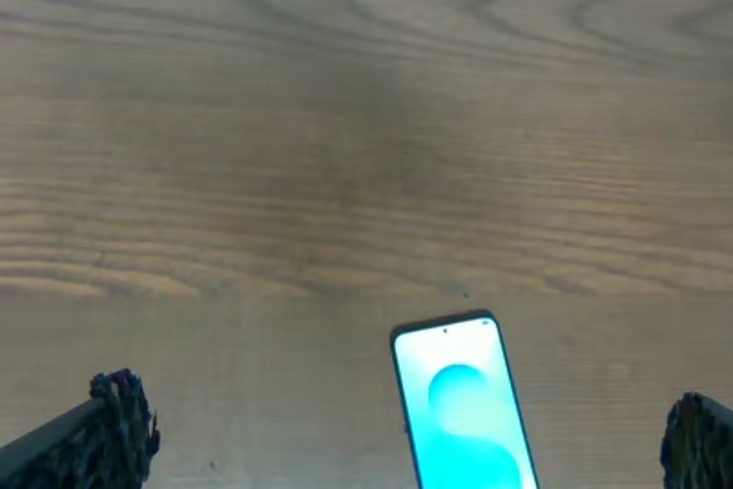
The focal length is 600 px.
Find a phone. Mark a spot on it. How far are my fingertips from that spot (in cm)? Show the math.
Where the fingertips would meet: at (401, 429), depth ≈ 9.5 cm
Phone: at (462, 409), depth ≈ 38.5 cm
Ahead = object depth - fingertip depth = 38.5 - 9.5 = 29.0 cm
Right of the fingertips ≈ 3.6 cm
Down from the fingertips ≈ 9.0 cm
Distance = sqrt(ahead^2 + right^2 + down^2) = sqrt(29.0^2 + 3.6^2 + 9.0^2) = 30.6 cm
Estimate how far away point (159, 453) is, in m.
0.36
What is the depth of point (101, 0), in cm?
45.6
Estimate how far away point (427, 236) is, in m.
0.43
